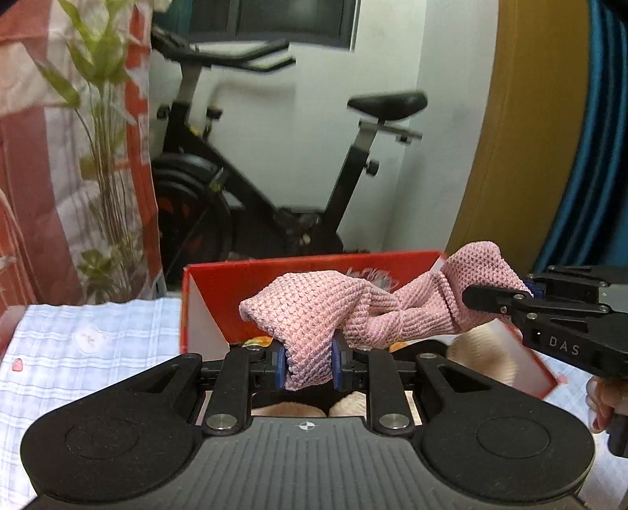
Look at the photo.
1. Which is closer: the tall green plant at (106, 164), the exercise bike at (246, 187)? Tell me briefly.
Should be the tall green plant.
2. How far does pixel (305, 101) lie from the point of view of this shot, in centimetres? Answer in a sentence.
It's about 100.3 centimetres away.
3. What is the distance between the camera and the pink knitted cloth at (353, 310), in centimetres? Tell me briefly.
Around 15.4 centimetres.
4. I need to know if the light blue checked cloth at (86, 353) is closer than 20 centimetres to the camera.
no
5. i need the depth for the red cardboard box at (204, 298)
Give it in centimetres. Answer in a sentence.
It's roughly 28.3 centimetres from the lens.
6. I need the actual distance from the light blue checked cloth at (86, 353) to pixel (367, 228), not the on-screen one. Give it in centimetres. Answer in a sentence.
That's roughly 119.7 centimetres.
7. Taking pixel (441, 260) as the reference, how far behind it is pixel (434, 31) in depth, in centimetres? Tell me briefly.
Around 40.5 centimetres deeper.
